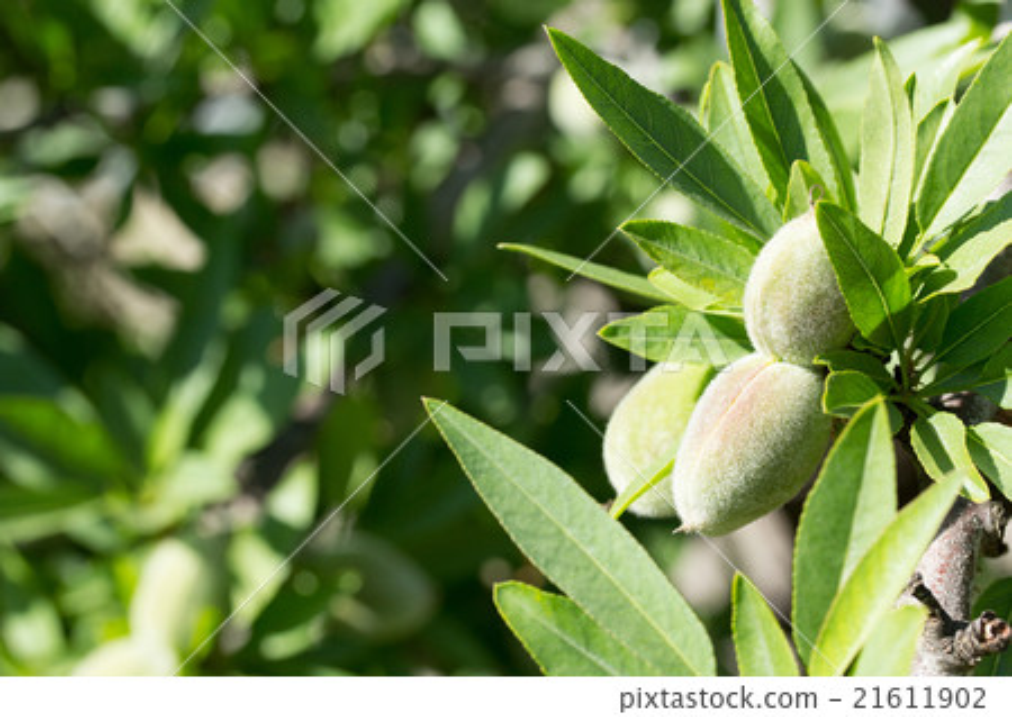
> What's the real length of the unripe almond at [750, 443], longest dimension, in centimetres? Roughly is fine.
It's 3 cm long.
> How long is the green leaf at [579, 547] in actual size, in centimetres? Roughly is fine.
Probably 7 cm.
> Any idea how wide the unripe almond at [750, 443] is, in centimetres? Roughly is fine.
Around 2 cm, I'd say.
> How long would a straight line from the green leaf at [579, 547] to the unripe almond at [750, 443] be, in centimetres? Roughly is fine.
~3 cm
